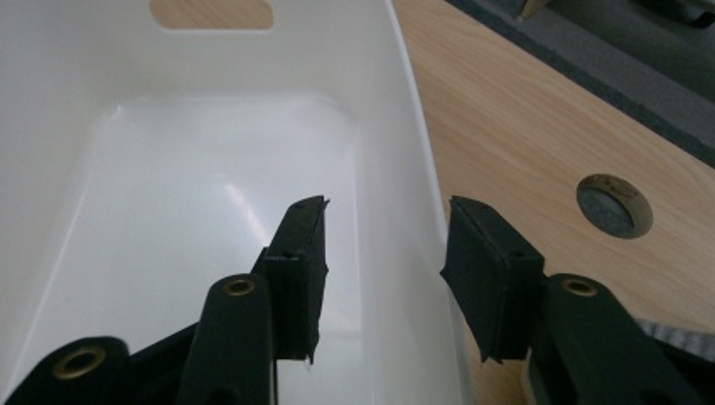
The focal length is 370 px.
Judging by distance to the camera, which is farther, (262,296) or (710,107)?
(710,107)

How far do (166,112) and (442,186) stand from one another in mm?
202

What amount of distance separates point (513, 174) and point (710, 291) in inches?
5.10

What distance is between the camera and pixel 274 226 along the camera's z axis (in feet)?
0.72

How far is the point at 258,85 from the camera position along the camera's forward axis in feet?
0.87

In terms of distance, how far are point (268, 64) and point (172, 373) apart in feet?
0.75

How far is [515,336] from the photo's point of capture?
2.89 inches

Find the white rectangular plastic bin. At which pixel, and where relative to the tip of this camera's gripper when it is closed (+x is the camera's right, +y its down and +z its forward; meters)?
[209, 169], offset (-0.105, -0.028, 0.126)

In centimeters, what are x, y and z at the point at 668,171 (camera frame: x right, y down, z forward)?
(22.3, -2.2, 25.9)

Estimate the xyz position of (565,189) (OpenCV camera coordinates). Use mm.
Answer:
(141, -8, 246)

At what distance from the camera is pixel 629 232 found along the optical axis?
238 millimetres

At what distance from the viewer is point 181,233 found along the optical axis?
8.49 inches

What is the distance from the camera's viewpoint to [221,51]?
0.792ft

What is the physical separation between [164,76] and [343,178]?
14.5cm

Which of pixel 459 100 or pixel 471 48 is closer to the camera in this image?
pixel 459 100

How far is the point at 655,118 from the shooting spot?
111.5cm

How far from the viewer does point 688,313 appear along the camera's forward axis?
209 mm

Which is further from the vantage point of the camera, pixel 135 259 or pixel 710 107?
pixel 710 107
